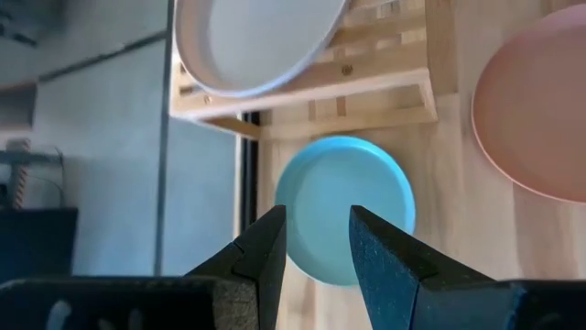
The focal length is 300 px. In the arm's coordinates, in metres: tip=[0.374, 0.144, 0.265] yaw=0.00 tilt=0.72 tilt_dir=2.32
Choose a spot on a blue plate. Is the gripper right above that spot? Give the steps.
Blue plate: pixel (342, 173)
Where the gripper would land: (427, 216)
Offset right in the picture: about -0.099 m
Offset up in the picture: about 0.056 m
Picture right, in the arm's axes = (cos(yaw), sin(yaw)) = (cos(0.00), sin(0.00)) = (1.000, 0.000)
Picture up, in the arm's axes = (-sin(yaw), cos(yaw)) = (0.000, 1.000)
Move = offset right * picture right + offset up * picture up = -0.099 * (1.000, 0.000) + 0.056 * (0.000, 1.000) = (-0.099, 0.056) m
New position = tip + move = (0.374, 0.144) + (-0.099, 0.056) = (0.275, 0.200) m
Distance to move = sqrt((-0.099)^2 + 0.056^2) = 0.114 m
Lined up (within 0.02 m)? 0.114 >= 0.02, so no
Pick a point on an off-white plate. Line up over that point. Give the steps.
Off-white plate: pixel (249, 41)
Where the gripper would land: (427, 216)
Offset right in the picture: about -0.115 m
Offset up in the picture: about 0.158 m
Picture right, in the arm's axes = (cos(yaw), sin(yaw)) = (cos(0.00), sin(0.00)) = (1.000, 0.000)
Picture up, in the arm's axes = (-sin(yaw), cos(yaw)) = (0.000, 1.000)
Move = offset right * picture right + offset up * picture up = -0.115 * (1.000, 0.000) + 0.158 * (0.000, 1.000) = (-0.115, 0.158) m
New position = tip + move = (0.374, 0.144) + (-0.115, 0.158) = (0.259, 0.302) m
Distance to move = sqrt((-0.115)^2 + 0.158^2) = 0.195 m
Lined up before the move (within 0.02 m)? 0.195 >= 0.02, so no
